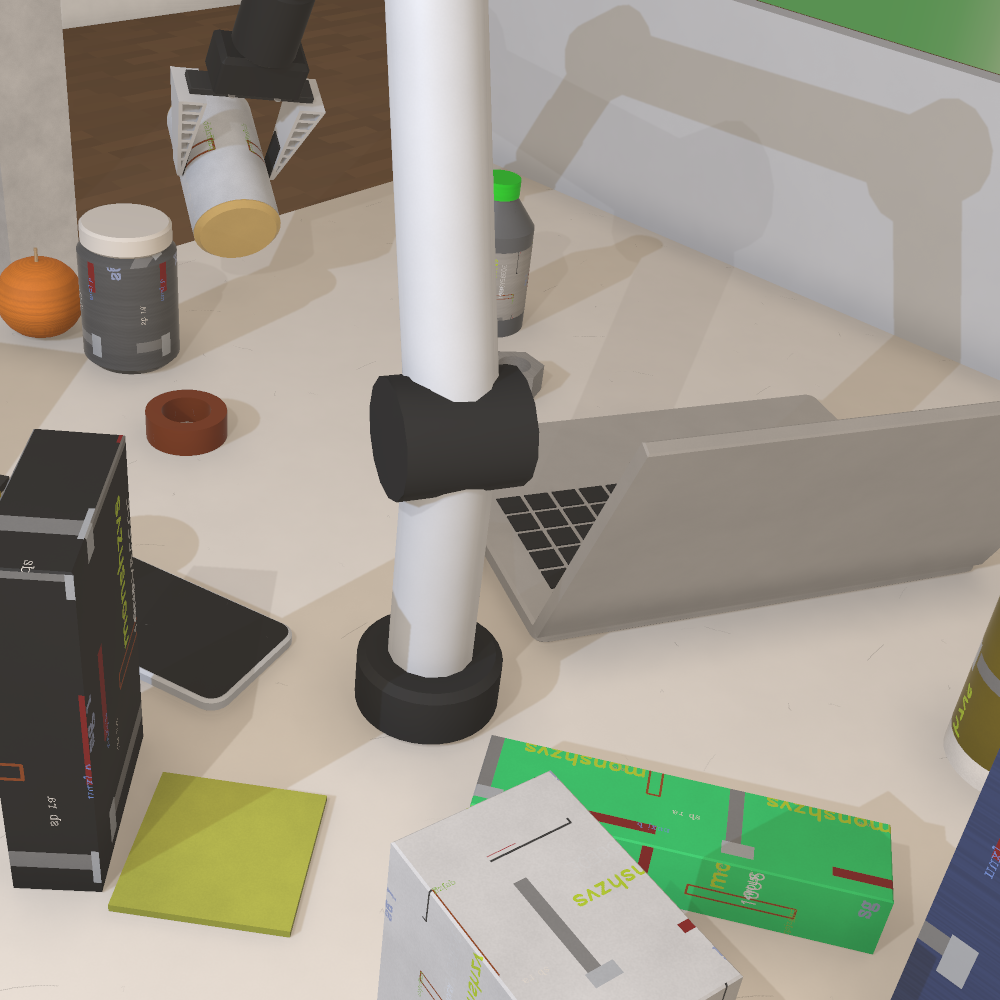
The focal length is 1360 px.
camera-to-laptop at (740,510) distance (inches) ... 27.0
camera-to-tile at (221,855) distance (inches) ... 24.3
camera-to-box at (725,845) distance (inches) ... 24.1
